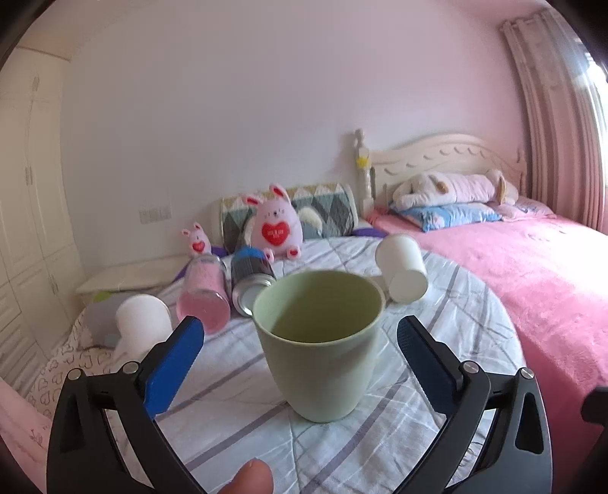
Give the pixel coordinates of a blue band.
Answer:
[249,253]

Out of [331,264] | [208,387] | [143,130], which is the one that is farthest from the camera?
[143,130]

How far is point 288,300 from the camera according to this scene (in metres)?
0.159

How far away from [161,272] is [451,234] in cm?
151.1

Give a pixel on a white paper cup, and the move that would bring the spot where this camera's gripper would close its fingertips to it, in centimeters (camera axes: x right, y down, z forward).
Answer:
(402, 268), offset (12.7, -1.2, 13.5)

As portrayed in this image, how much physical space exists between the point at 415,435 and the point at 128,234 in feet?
5.856

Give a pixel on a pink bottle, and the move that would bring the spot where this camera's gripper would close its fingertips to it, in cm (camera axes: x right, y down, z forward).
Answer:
(203, 295), offset (-11.1, 1.8, 12.5)

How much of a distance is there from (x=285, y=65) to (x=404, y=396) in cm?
151.4

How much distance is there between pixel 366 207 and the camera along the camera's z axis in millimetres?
1307

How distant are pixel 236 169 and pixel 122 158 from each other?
2.793 ft

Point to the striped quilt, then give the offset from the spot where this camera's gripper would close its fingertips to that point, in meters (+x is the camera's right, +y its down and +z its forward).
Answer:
(448, 303), offset (0.193, 0.035, 0.121)

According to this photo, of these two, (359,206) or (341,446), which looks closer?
(341,446)

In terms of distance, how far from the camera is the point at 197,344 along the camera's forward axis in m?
0.099

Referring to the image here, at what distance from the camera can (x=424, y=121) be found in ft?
3.937

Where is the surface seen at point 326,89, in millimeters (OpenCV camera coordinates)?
(165, -930, 1127)

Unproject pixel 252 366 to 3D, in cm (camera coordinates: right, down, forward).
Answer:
(-4.6, 11.5, 20.9)

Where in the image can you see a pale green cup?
(317, 342)

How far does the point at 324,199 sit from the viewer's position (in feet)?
3.855

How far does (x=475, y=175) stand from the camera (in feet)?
3.845

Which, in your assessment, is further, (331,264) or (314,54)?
(314,54)

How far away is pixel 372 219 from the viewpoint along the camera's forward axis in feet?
4.164

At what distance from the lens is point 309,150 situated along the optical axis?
4.101 ft
